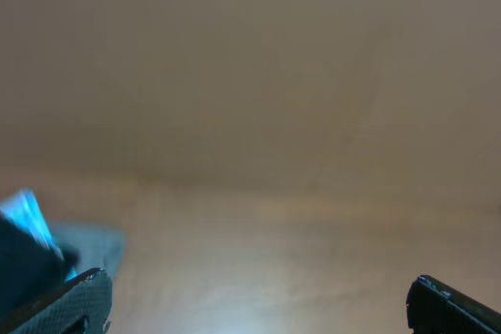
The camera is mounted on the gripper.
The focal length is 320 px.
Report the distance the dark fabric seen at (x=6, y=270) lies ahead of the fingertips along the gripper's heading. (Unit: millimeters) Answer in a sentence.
The dark fabric seen at (x=6, y=270) lies ahead of the gripper tips, along the gripper axis, by 218 millimeters.
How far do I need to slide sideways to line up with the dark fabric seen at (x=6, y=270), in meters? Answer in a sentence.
Lining my fingers up with the dark fabric seen at (x=6, y=270) takes a sideways move of 0.313 meters left.
